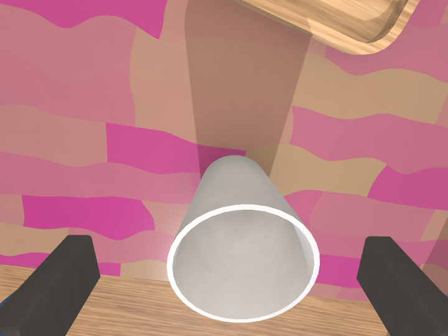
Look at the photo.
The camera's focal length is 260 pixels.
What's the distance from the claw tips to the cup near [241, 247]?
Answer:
The distance separating the cup near [241, 247] from the fingertips is 11.8 cm.
